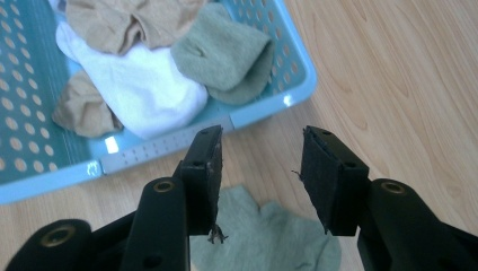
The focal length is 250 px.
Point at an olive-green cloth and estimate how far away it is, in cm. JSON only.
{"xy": [223, 53], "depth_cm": 20.8}
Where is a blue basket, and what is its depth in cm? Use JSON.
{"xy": [52, 159], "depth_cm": 19.2}
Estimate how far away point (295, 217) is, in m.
0.218
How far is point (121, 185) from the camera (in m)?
0.213
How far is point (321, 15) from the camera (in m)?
0.272
